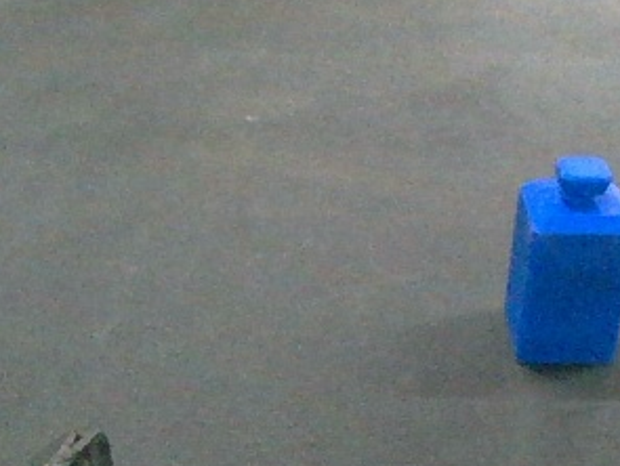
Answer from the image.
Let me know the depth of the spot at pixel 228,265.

approximately 18.5 inches

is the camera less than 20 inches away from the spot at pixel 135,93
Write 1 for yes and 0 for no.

0

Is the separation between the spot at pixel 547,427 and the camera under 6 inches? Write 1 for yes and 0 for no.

0

